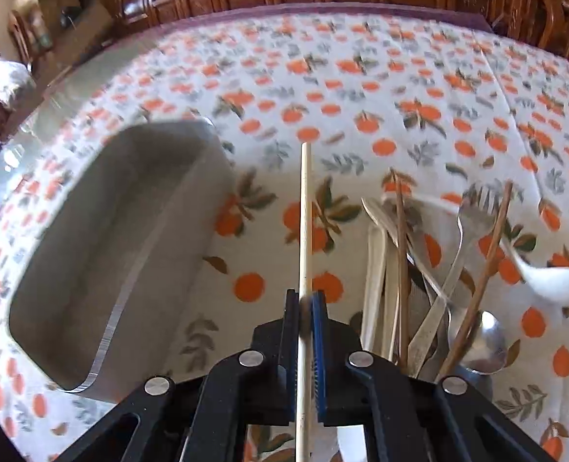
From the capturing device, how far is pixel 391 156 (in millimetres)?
235

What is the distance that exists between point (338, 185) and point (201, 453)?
8.09 inches

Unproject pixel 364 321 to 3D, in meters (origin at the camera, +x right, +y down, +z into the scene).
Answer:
(0.045, 0.052, 0.163)

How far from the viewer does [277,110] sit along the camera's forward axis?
0.982 ft

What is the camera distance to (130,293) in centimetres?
14.0

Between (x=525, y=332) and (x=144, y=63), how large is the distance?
0.713 meters

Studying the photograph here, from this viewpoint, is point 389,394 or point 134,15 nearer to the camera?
point 389,394

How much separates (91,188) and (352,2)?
117.3cm

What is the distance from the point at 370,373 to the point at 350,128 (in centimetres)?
23.7

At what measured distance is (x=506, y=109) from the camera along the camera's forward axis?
0.835ft

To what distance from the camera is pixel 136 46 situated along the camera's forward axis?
63.9 centimetres

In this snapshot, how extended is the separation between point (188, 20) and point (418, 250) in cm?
149.1

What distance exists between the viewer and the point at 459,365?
0.126 metres

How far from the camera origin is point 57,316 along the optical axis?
0.195 meters

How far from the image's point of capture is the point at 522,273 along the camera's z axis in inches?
5.60

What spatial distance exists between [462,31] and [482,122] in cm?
33.4

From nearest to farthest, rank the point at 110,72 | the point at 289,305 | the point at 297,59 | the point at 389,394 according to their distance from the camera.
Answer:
the point at 389,394
the point at 289,305
the point at 297,59
the point at 110,72

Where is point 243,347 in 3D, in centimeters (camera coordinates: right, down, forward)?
(-2.5, 7.0, 16.9)

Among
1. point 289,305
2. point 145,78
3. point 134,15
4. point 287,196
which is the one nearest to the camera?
point 289,305

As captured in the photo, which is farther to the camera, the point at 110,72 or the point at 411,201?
the point at 110,72

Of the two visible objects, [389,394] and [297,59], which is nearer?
[389,394]

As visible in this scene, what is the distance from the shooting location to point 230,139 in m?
0.284

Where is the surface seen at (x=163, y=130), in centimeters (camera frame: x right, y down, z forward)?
(-10.7, -8.7, 23.7)
